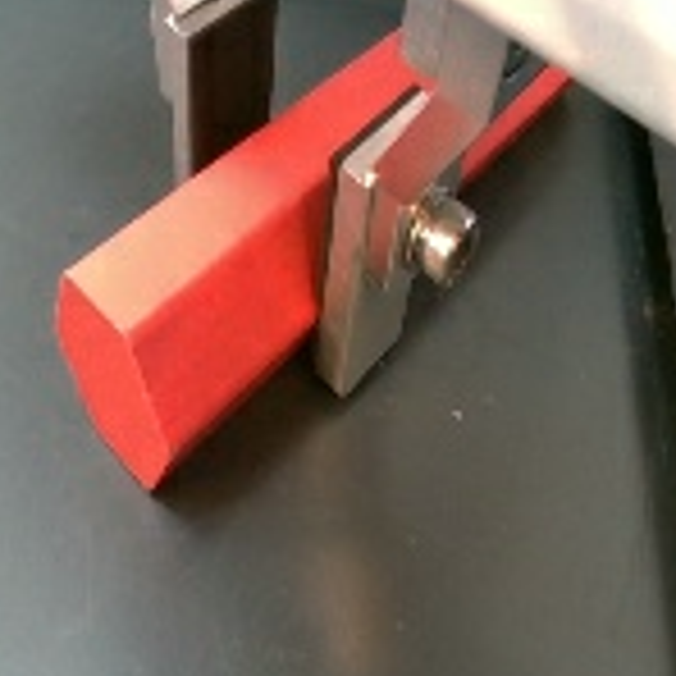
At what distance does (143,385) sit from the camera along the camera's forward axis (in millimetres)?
114

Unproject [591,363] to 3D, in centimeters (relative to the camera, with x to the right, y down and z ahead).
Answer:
(5.1, 0.4, 15.5)

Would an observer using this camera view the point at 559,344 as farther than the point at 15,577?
Yes

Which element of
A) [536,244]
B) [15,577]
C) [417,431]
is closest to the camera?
[15,577]

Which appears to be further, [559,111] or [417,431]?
[559,111]

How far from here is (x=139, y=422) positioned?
0.397 feet

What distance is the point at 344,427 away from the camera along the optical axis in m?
0.140

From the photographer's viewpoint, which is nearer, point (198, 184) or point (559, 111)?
point (198, 184)

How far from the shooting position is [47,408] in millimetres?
135

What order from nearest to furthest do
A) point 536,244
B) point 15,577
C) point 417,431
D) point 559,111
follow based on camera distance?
1. point 15,577
2. point 417,431
3. point 536,244
4. point 559,111

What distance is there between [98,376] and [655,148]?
134 mm

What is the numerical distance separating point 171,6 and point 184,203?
0.028 meters

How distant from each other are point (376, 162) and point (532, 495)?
0.054 metres

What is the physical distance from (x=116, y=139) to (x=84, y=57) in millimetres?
36

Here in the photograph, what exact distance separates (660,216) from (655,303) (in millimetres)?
15

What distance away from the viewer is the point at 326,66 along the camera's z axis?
21.2cm

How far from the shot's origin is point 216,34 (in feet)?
0.452

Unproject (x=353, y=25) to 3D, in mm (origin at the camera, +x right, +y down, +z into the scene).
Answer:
(4, -71, 227)

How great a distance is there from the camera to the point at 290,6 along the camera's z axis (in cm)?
23.0

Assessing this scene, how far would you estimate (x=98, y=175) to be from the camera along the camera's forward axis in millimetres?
178

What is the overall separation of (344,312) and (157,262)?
0.035 m

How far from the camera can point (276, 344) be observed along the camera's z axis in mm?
135

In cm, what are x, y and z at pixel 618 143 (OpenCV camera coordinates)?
(7.2, -3.7, 20.1)
